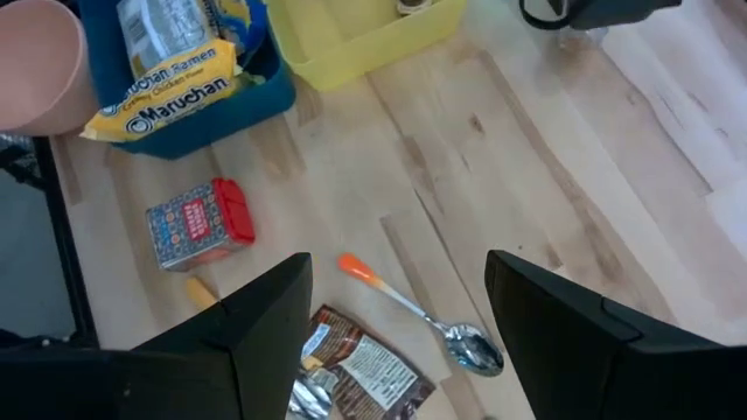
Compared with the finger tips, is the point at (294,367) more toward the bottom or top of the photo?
bottom
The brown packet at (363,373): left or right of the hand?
left
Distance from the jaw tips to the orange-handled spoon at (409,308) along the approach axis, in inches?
7.8 in
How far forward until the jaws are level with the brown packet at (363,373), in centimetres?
16.7 cm
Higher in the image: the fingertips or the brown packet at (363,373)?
the fingertips
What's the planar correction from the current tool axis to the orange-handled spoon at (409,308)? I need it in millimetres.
right 23 mm, down 154 mm
